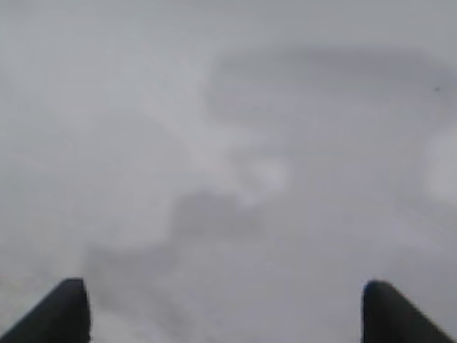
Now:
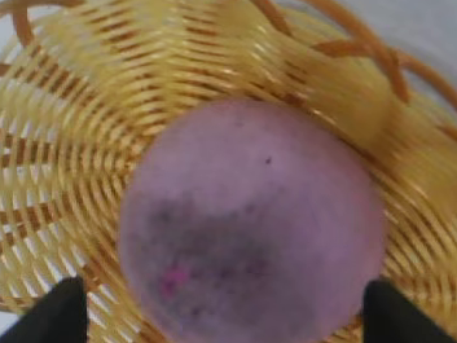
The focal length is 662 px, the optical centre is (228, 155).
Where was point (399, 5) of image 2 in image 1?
out of view
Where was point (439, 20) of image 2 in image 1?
out of view
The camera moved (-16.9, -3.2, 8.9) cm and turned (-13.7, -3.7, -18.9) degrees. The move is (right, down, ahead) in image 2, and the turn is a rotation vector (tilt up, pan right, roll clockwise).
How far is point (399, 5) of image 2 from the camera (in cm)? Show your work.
In image 1: out of view, so can't triangulate
Depth by eye ≈ 17.5 cm
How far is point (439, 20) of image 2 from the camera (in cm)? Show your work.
In image 1: out of view, so can't triangulate
Depth by eye ≈ 17.3 cm
